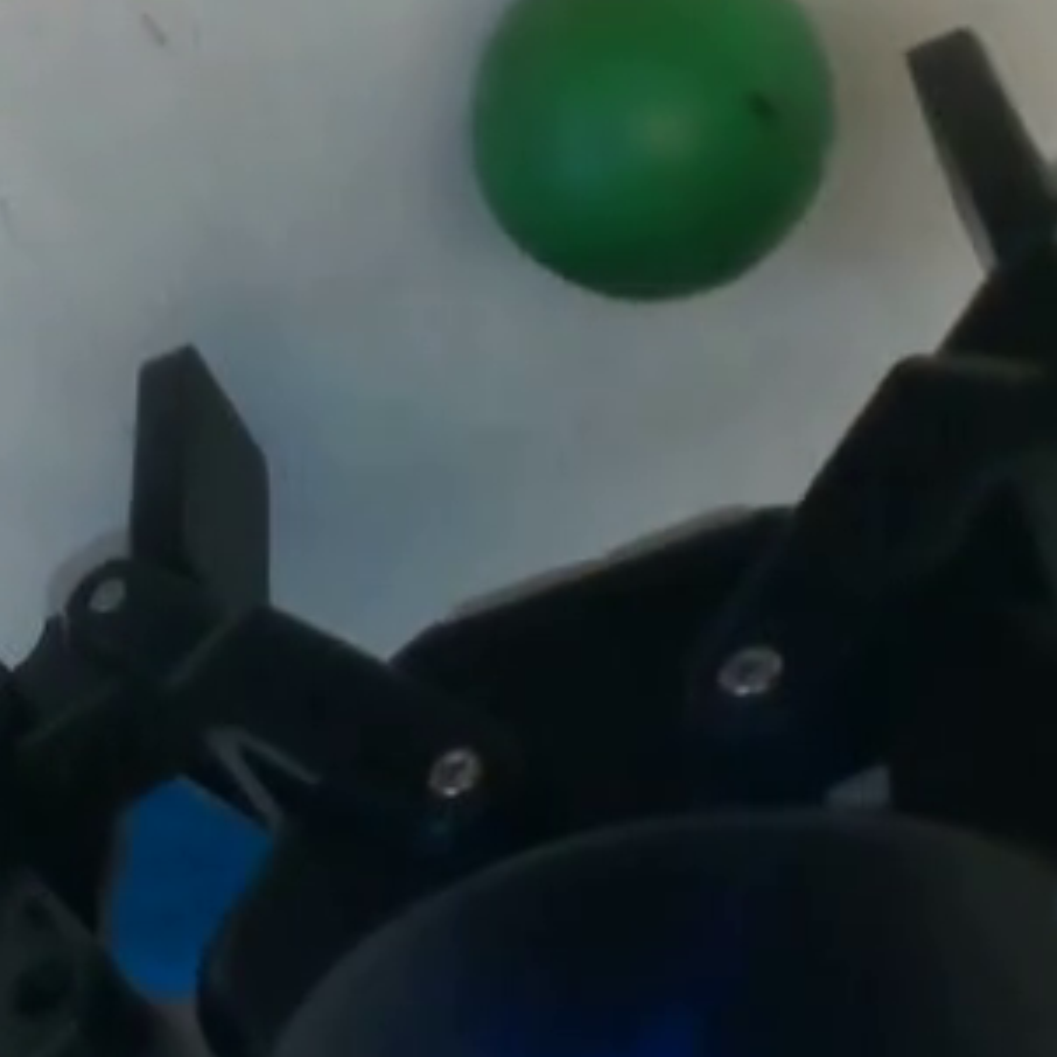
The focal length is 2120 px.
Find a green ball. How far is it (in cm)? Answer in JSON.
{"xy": [656, 117], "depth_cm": 24.0}
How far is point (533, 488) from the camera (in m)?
0.33
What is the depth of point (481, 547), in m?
0.34
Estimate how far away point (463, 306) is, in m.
0.31
